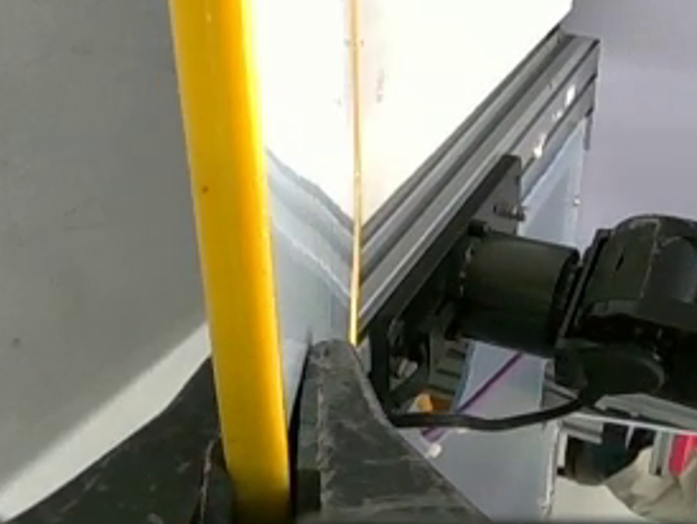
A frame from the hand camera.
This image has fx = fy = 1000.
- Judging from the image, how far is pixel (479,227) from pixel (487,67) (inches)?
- 3.5 in
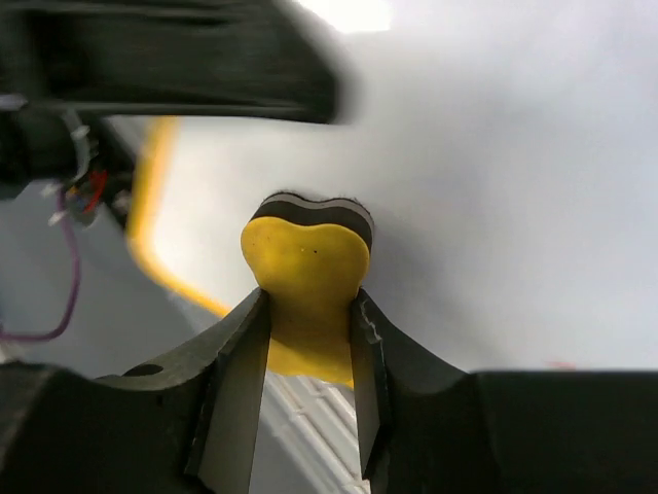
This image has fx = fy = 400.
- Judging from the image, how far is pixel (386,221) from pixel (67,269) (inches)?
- 18.4 in
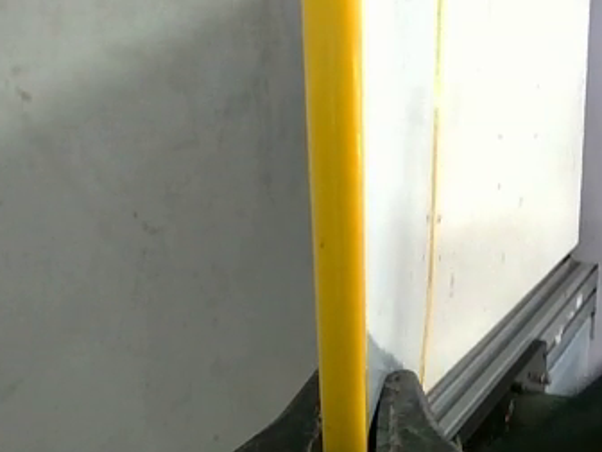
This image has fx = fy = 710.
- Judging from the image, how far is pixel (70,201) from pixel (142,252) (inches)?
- 1.2 in
